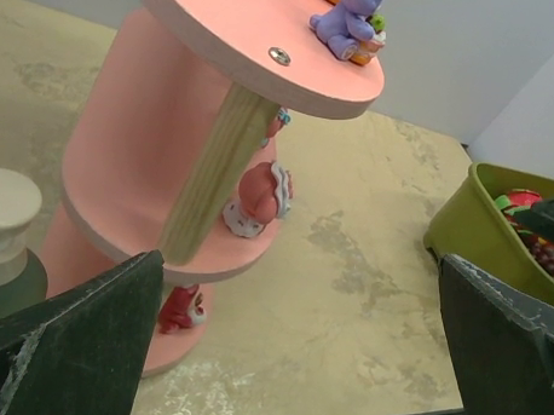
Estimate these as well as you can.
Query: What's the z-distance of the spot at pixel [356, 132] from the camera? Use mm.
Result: Estimated at 1023 millimeters.
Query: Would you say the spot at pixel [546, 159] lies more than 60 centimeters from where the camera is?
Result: Yes.
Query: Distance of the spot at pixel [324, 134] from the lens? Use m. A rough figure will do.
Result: I'd estimate 0.95 meters.
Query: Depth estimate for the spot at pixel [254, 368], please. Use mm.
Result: Estimated at 537 millimeters.
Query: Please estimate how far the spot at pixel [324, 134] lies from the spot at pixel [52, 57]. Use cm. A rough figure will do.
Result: I get 49 centimeters.
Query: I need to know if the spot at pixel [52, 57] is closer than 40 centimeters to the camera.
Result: No.
